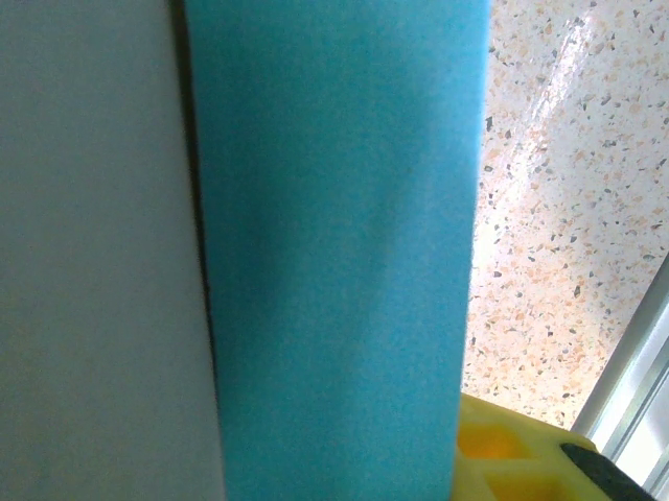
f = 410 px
Q: What's the length of the vector from the blue panel near (335, 251) to the point at (529, 216)?
A: 15 cm
Q: From where the camera is, is the blue panel near (335, 251) the more distant one compared to the point at (552, 415)? Reply YES or NO.
A: NO
Q: Find the depth of the point at (585, 66).
A: 16 cm
Q: Range to the point at (312, 341)?
A: 5 cm
Q: How far from the camera would you say the point at (617, 283) is?
A: 18 cm
Q: the depth at the point at (529, 216)?
A: 17 cm
